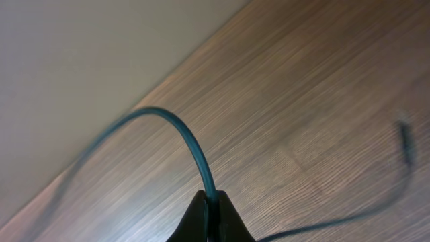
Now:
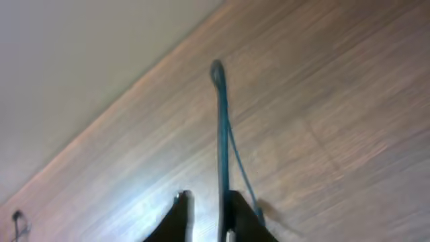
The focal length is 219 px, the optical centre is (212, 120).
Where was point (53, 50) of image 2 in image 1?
[42, 88]
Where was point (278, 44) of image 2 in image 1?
[258, 77]
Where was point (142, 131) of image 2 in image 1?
[130, 164]
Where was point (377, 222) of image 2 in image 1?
out of view
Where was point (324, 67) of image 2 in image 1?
[301, 97]
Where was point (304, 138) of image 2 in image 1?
[288, 164]
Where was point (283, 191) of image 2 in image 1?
[272, 219]
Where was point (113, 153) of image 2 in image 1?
[100, 188]
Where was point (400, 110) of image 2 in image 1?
[372, 135]
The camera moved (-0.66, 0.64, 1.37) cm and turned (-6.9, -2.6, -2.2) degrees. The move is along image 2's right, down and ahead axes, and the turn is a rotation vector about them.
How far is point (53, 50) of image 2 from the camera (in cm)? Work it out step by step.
In image 1: (42, 88)
Lens distortion: small
With the camera's turn undone = (42, 88) rotated by (6.9, 2.6, 2.2) degrees = (55, 56)
Disparity in y = 56 - 50 = 6 px, too small to triangulate
Depth by eye ≈ 36.8 cm
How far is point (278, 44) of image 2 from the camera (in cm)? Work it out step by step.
In image 1: (258, 77)
Lens distortion: small
With the camera's turn undone = (258, 77) rotated by (6.9, 2.6, 2.2) degrees = (272, 50)
Disparity in x = 272 - 278 = -6 px, too small to triangulate
Depth by eye ≈ 37.9 cm
